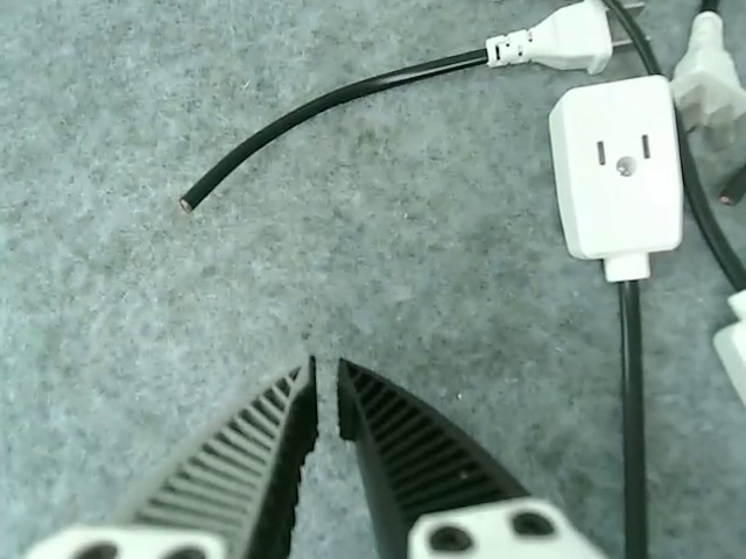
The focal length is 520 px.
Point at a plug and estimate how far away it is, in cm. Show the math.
Location: (612, 131)
Edges: (608, 83), (630, 280)
Span in pixels = sqrt((630 - 608)^2 + (280 - 83)^2) = 198 px
Actual span ≈ 5.7 cm
Depth = focal length * actual span / span in pixels = 520 * 5.7 / 198 = 15.0 cm
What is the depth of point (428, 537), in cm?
7.2
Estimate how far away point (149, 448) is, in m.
0.17
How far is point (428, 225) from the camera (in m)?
0.18
